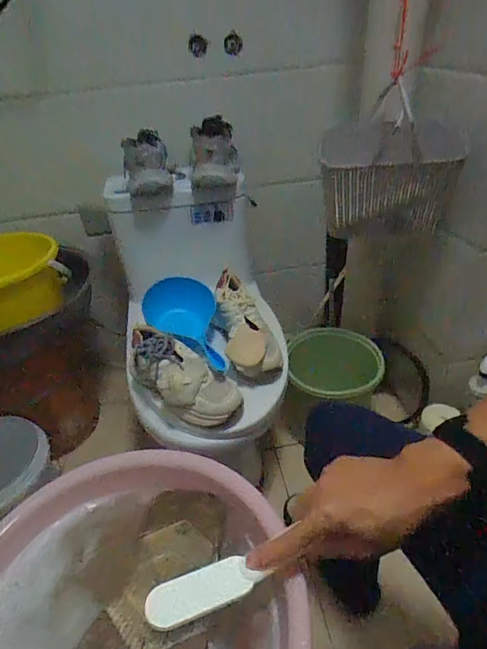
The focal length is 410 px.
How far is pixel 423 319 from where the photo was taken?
3.510 feet

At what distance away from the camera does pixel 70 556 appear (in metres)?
0.48

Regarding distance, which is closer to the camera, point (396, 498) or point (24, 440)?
point (396, 498)

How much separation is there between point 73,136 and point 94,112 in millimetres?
86

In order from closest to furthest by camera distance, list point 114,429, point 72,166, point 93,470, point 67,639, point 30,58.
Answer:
point 67,639
point 93,470
point 30,58
point 72,166
point 114,429

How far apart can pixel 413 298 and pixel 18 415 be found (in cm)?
113.6

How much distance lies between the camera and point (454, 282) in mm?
1008

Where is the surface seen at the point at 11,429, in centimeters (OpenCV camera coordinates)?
(-64.6, 29.1, 115.3)

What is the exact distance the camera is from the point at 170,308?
39.15 inches

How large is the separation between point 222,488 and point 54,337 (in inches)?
33.87

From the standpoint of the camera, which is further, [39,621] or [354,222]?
[354,222]

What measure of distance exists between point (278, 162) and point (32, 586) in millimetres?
995

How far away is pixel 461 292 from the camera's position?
3.304ft

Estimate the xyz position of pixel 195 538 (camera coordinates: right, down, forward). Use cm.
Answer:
(-5.2, 23.5, 45.2)

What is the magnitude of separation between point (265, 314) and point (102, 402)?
0.65m

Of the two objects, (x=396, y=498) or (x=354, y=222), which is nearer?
(x=396, y=498)

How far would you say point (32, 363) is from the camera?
116.4cm

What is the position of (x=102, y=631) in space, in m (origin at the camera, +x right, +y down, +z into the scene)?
(-0.128, 0.277, 0.373)

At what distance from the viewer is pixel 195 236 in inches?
46.88

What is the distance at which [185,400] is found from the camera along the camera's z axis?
0.77 metres

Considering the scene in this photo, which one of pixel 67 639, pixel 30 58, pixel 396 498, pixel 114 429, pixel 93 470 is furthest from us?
pixel 114 429

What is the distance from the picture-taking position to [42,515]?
51.5cm

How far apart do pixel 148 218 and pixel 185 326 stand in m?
0.34
